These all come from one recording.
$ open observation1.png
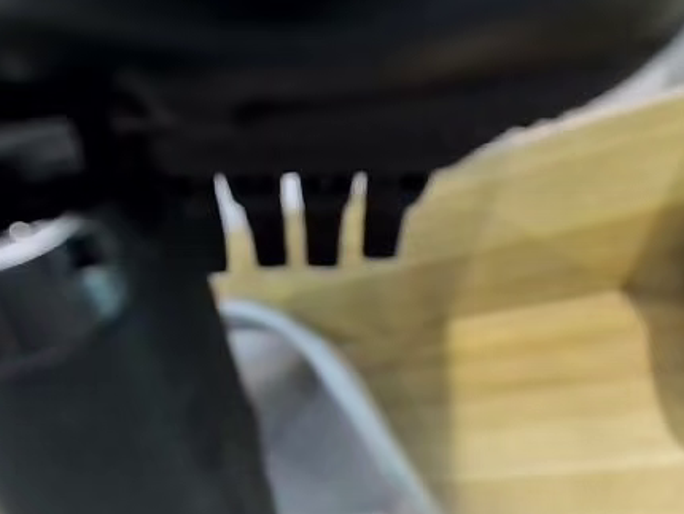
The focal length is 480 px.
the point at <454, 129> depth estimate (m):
0.06
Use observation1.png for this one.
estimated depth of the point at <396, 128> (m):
0.06
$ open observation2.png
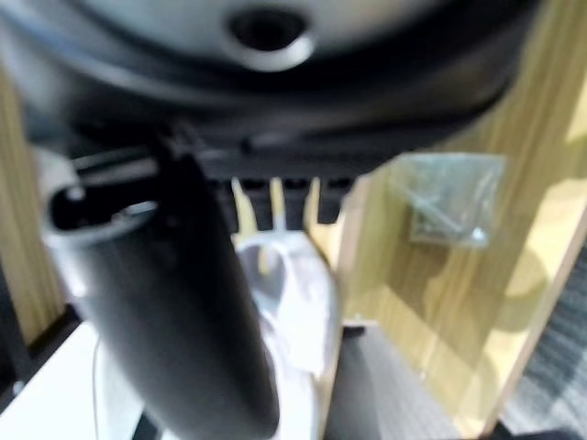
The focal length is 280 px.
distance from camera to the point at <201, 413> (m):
0.08
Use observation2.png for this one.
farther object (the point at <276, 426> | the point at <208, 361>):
point at <276, 426>
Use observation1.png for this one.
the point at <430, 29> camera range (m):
0.05
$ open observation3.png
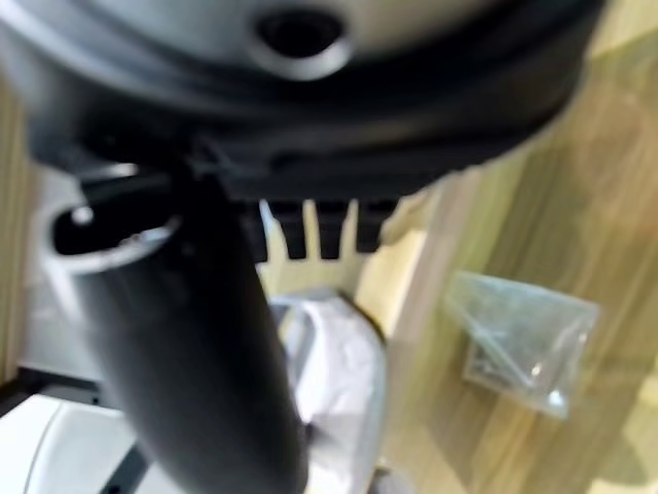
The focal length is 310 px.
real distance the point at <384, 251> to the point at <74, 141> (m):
0.14
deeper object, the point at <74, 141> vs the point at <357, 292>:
point at <357, 292>
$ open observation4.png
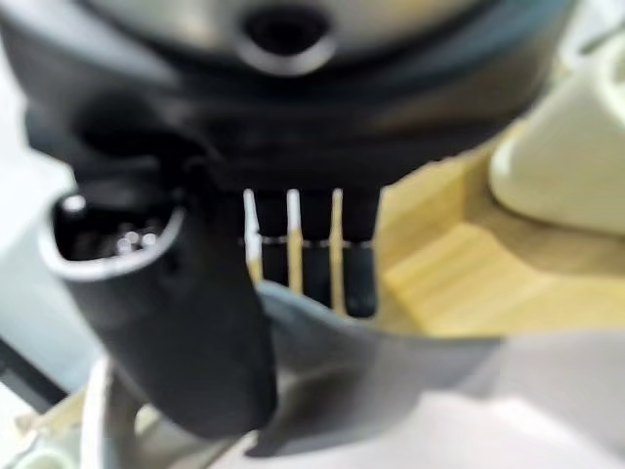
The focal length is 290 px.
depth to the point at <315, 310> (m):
0.11
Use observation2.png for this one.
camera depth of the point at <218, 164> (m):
0.07
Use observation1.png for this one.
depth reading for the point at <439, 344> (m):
0.21
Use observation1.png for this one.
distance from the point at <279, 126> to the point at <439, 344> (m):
0.17
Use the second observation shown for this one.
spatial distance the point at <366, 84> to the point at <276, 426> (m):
0.12
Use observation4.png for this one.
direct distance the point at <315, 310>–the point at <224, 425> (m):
0.04
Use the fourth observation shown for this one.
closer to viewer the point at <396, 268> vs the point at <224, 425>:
point at <224, 425>
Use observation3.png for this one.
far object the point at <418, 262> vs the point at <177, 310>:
point at <418, 262>
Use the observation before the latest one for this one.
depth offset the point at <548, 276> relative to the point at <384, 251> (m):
0.07
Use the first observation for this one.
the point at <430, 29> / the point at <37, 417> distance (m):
0.06
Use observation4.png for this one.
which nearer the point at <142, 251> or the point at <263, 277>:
point at <142, 251>
